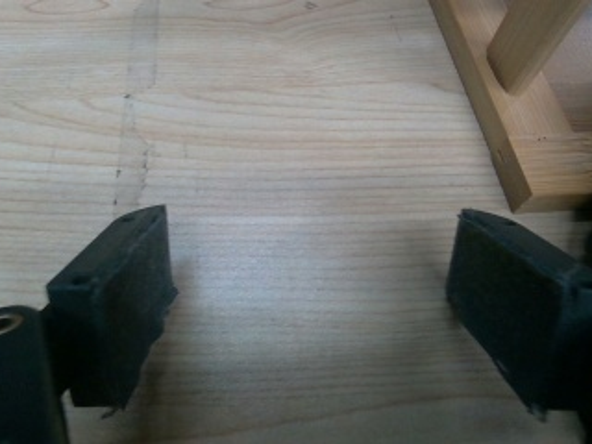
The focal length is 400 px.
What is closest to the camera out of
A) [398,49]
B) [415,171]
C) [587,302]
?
[587,302]

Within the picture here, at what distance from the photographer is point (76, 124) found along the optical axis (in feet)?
0.41

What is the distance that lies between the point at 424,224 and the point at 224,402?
0.07 metres

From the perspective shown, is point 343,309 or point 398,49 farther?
point 398,49

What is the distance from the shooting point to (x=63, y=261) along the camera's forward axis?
0.10m

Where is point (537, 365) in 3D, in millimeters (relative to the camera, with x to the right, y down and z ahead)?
(39, 23, 67)

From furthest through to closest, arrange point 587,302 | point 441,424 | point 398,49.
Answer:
point 398,49
point 441,424
point 587,302

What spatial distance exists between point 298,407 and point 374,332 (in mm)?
26

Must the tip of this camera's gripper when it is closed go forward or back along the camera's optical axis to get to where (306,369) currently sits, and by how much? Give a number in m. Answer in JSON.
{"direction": "back", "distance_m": 0.019}

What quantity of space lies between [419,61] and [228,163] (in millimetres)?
79

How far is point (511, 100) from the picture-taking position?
0.13 meters

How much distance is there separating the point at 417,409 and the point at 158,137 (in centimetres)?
10.4

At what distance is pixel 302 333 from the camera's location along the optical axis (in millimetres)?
99

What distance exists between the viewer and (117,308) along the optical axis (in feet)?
0.21

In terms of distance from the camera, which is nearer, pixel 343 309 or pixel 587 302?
pixel 587 302

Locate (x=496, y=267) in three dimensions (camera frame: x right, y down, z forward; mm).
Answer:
(37, 8, 76)

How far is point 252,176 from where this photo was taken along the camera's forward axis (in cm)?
11.9

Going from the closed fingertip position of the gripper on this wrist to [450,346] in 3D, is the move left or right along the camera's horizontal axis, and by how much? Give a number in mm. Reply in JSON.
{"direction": "right", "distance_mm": 34}

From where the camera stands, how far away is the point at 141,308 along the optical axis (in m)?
0.07

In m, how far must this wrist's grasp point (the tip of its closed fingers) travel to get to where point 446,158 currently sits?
0.05

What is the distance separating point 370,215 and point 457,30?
0.08 m

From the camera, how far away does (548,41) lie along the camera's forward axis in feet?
0.37

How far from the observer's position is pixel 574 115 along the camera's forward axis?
0.13m

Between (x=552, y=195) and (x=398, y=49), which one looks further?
(x=398, y=49)

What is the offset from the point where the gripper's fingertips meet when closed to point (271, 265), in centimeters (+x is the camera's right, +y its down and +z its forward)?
(-1.0, 0.4, -0.7)

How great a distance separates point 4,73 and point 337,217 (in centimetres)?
12.6

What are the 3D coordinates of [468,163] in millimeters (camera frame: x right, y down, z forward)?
(53, -18, 125)
